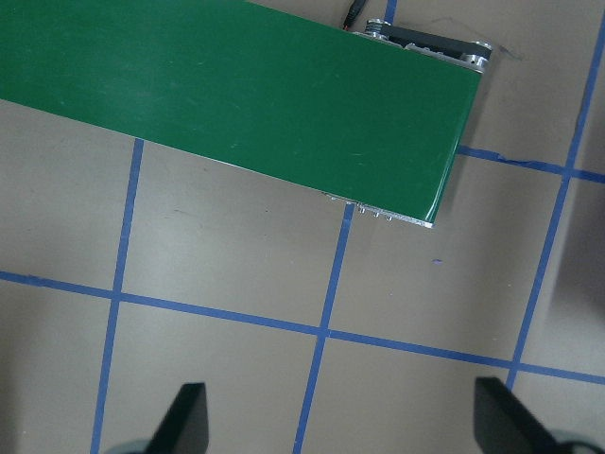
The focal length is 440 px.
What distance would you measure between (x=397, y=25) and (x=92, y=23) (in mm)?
304

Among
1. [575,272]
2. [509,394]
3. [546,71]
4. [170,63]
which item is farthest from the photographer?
[575,272]

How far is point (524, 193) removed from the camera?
1.638 ft

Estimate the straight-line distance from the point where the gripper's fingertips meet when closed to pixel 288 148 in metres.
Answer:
0.290

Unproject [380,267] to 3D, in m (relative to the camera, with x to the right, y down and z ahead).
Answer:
(0.084, 0.050, 0.507)

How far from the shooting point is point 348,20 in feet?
1.522

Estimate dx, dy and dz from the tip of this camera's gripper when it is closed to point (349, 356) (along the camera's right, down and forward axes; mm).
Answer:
(38, 97, 362)

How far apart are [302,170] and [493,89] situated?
0.241 metres

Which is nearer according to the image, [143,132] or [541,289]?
[143,132]

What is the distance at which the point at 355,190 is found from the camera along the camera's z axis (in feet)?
1.386

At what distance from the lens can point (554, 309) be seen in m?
0.520

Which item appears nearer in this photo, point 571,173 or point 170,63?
point 170,63

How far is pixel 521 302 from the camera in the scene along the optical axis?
1.698ft

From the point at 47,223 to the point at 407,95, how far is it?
0.413m

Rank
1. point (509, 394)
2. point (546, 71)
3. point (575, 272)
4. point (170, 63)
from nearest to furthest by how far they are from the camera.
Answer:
point (509, 394) < point (170, 63) < point (546, 71) < point (575, 272)

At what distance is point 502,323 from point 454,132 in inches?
9.76

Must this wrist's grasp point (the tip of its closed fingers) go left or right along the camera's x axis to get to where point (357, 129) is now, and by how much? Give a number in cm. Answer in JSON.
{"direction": "right", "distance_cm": 3.6}

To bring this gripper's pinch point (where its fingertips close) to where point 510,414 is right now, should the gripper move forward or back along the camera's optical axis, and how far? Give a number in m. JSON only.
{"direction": "back", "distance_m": 0.040}

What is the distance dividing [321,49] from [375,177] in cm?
12.9

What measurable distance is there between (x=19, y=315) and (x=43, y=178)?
0.164 meters

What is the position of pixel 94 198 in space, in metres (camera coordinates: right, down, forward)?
(-0.239, -0.029, 0.487)

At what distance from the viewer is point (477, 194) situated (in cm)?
49.8

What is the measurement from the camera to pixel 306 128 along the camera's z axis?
414 millimetres

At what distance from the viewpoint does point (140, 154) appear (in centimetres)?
48.2

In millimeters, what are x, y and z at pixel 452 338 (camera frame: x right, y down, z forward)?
(172, 136, 522)

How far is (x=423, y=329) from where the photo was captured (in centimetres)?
51.9

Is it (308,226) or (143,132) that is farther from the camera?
(308,226)
